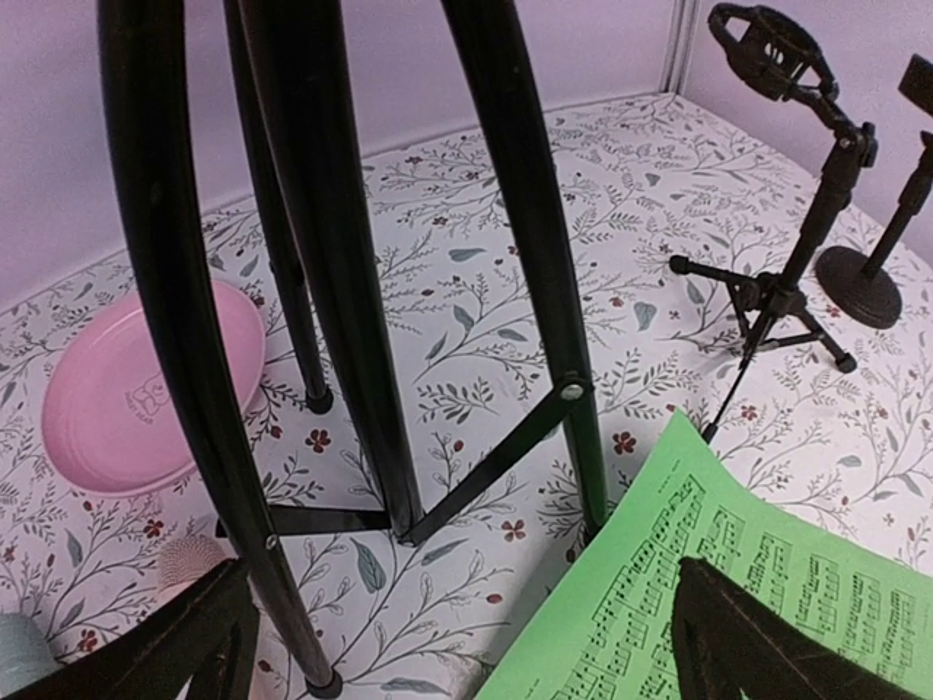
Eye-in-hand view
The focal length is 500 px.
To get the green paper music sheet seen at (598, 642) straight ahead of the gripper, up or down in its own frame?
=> Down
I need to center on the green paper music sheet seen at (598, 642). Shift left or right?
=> Right
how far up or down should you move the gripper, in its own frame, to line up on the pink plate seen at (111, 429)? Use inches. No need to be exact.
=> Down by 4 in
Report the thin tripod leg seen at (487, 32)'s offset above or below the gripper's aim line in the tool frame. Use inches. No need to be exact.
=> Up by 4 in
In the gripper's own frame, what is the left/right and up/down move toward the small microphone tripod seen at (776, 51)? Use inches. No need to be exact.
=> Right by 7 in and up by 6 in
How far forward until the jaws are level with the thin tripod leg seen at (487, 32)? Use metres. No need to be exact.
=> About 0.03 m
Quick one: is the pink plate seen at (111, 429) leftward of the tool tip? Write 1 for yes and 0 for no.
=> 1
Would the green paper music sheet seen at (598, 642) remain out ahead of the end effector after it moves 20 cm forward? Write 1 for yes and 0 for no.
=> 0
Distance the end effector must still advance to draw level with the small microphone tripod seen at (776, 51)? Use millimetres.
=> About 210 mm
